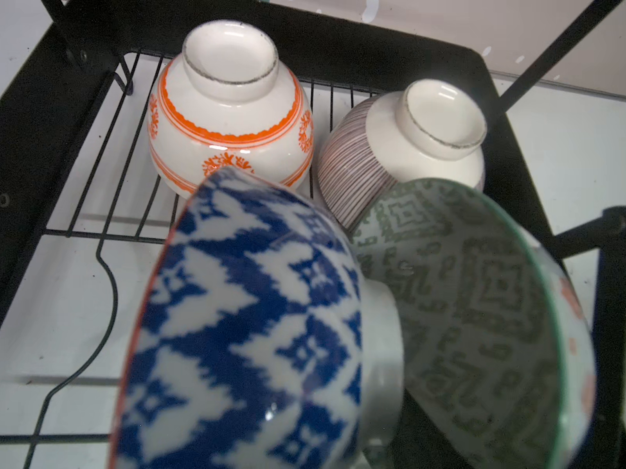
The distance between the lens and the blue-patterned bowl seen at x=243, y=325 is 4.8 cm.
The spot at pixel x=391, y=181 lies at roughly 15.1 cm from the camera.
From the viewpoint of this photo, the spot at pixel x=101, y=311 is 14.6 cm away.
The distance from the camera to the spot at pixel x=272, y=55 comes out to 13.7 cm.
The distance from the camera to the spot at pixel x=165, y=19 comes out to 17.9 cm.
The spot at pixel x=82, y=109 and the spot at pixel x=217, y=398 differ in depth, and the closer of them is the spot at pixel x=217, y=398.
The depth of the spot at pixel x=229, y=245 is 5.3 cm.
